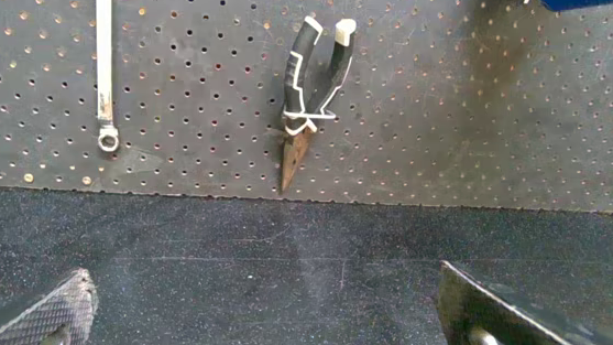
- Range to the pegboard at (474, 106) (inches)?
= 14.0
- Do you need to move left to be aligned with the wrench? (Y/N)
= Y.
- Where does the pegboard sit, left or right, with respect to the gripper?
= right
- With respect to the gripper, is the pliers located on the left or on the right?
= right
- Distance from the jaw tips to the wrench along the approach axis (inches)?
= 8.8
